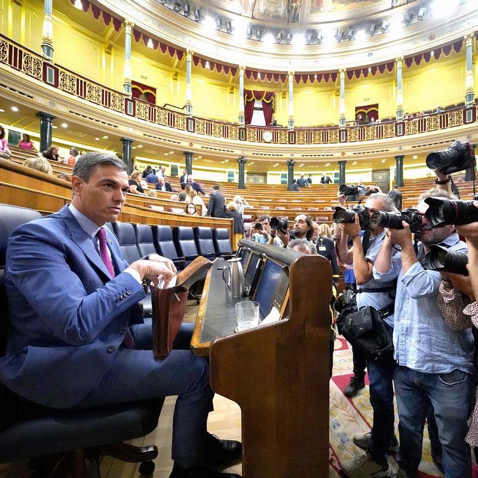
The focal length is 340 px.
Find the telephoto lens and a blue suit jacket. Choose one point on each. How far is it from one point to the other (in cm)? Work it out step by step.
Telephoto lens: pixel (446, 260), depth ~ 108.0 cm
Blue suit jacket: pixel (63, 311), depth ~ 109.4 cm
Offset in the image plane ~ 123.0 cm
Depth offset = 109.4 - 108.0 = 1.4 cm
Straight-line distance = sqrt(offset in the image plane**2 + depth offset**2) = sqrt(123.0**2 + 1.4**2) = 123.0 cm
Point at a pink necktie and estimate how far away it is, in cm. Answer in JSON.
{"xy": [110, 270], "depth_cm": 154.7}
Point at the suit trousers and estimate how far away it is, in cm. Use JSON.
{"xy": [162, 383], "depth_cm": 126.6}
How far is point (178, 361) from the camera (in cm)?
130.1
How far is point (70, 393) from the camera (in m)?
1.151
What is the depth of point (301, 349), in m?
1.233
